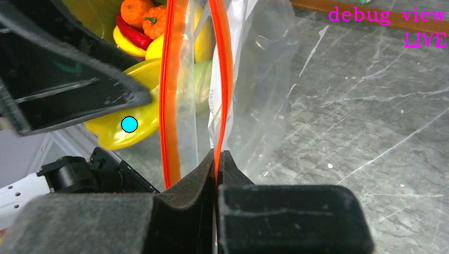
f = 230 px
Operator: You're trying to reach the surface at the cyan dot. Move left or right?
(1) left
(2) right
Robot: (1)
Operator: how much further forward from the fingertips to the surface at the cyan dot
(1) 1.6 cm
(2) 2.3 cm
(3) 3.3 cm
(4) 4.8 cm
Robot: (3)
